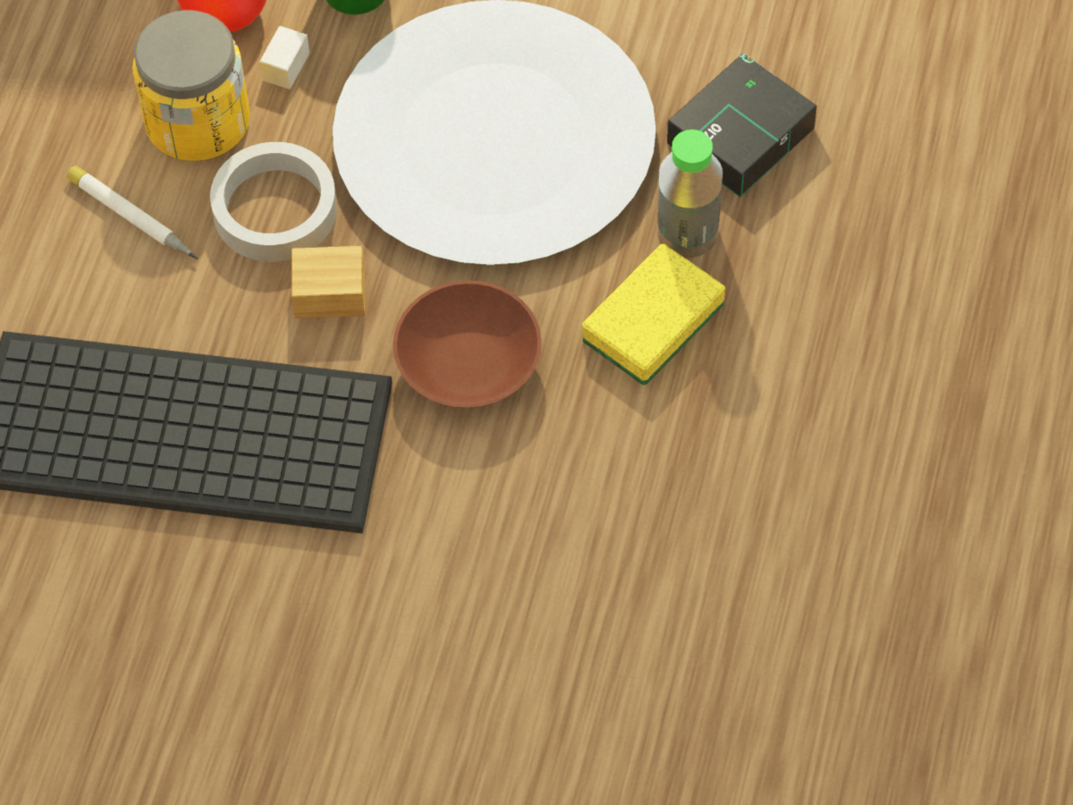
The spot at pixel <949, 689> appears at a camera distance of 2.1 meters.
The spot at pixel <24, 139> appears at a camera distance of 2.4 meters.
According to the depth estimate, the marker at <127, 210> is 2.3 meters from the camera.
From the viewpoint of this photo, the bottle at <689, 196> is 2.2 meters away.
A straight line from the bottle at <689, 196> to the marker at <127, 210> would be 0.4 meters long.
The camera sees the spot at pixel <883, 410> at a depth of 2.2 meters.
